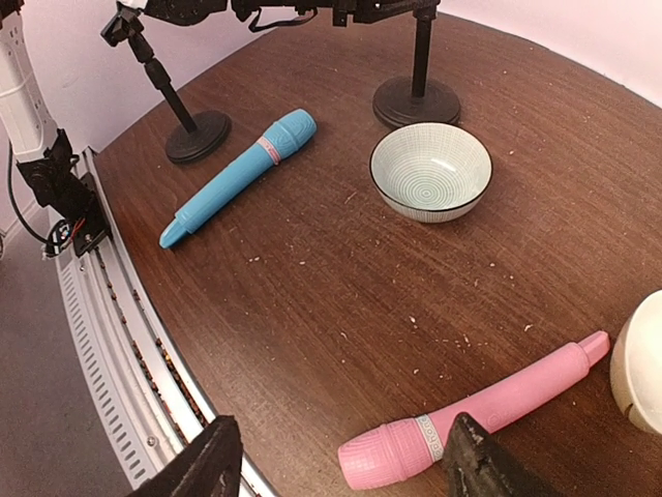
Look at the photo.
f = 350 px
<question>Quick sanity check: is the pink microphone at column 391, row 452 closer than 0.09 meters to the end effector tips? Answer in JSON.</question>
<answer>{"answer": false}</answer>
<question>What's the image-vertical offset of the stand at column 417, row 98 from the gripper's line in the wrist camera (metres)? Round it. Answer in JSON. Positive means down.</question>
<answer>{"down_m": -0.09}</answer>
<question>Measure the sideways offset of the bowl at column 430, row 168 from the jaws. I need it in metres. Round it. Answer in JSON. Count left as positive.</question>
<answer>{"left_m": -0.10}</answer>
<question>Project the fingertip-to-stand at column 417, row 98 vector onto the approach axis: how long is it (metres)? Round it. Answer in JSON.</question>
<answer>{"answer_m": 0.39}</answer>
